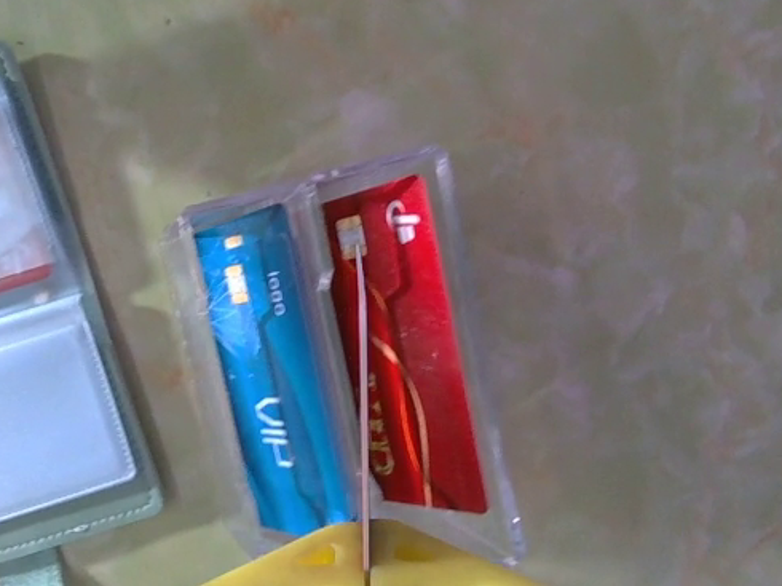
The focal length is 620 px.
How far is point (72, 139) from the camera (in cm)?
20.1
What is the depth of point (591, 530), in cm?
21.7
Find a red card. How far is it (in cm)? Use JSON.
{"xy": [425, 463], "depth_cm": 16.2}
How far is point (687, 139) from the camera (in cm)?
20.9
